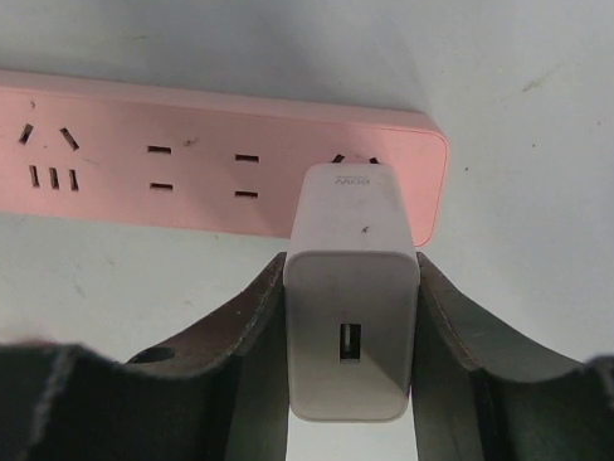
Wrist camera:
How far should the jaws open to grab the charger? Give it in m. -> 0.030 m
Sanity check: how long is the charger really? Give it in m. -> 0.074 m
